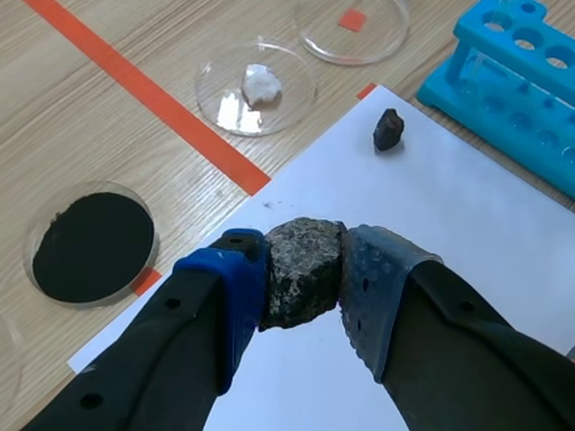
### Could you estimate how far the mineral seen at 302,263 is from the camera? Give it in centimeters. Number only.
13.6

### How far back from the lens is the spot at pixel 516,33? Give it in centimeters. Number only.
32.4

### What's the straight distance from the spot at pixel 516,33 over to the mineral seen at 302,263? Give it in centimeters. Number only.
26.1

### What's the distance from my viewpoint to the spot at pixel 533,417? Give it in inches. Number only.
3.0

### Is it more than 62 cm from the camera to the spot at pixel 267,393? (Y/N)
N

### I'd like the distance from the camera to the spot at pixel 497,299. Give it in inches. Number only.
12.4

